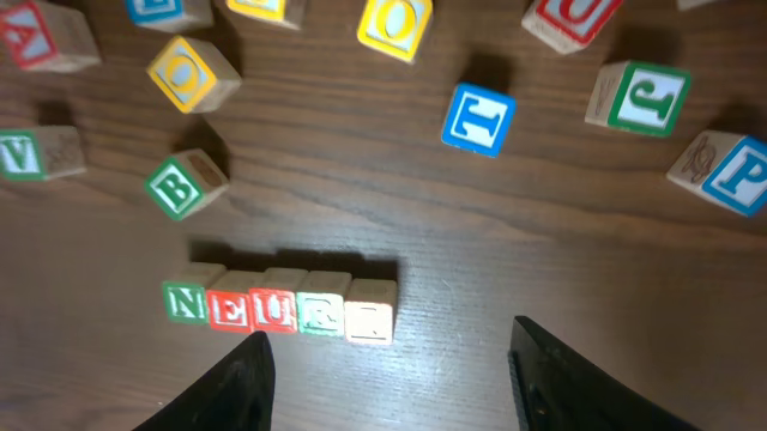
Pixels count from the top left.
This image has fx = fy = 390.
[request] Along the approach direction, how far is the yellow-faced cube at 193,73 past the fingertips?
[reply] Something like 15 centimetres.
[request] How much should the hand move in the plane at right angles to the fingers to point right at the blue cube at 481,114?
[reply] 5 centimetres right and 4 centimetres up, roughly.
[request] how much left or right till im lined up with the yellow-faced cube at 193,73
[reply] 10 centimetres left to line up with the yellow-faced cube at 193,73.
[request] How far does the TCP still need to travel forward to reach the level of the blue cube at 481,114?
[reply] About 12 centimetres, forward only.
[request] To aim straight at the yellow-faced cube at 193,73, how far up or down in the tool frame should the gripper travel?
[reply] 5 centimetres up in the wrist view.
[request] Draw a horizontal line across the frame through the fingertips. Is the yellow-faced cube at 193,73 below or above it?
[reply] In the frame, the yellow-faced cube at 193,73 is above the fingertips.
